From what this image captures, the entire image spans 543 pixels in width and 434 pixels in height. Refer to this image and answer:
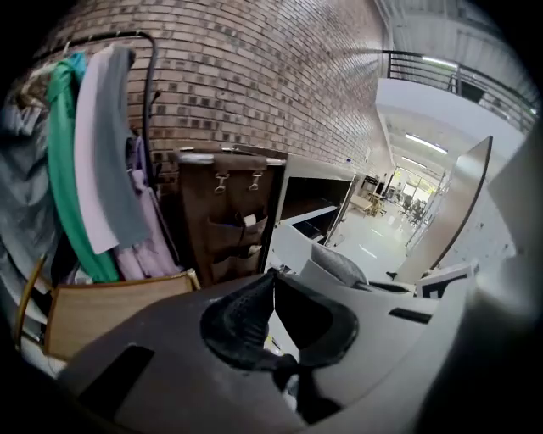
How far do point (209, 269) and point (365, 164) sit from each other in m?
3.70

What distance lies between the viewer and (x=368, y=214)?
141.03 inches

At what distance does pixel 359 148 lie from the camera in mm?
2032

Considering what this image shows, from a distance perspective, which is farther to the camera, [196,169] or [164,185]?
[164,185]

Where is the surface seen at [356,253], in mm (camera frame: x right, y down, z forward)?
(1366, 632, 1806)

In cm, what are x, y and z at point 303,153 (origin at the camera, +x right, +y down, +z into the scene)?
(30.7, -60.5, 117.6)

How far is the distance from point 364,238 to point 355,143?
5.987 feet

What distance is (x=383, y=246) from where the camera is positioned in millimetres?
2149

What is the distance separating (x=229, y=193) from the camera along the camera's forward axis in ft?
1.20

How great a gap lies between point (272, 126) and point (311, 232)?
3.105 feet

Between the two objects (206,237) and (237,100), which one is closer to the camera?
(206,237)

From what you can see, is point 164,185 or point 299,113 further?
point 299,113

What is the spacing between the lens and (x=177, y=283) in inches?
14.15

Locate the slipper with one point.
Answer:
[339,264]

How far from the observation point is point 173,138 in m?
0.52

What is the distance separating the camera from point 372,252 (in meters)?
1.92

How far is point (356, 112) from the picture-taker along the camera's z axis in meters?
1.42

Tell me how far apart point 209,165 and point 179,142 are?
0.51 meters
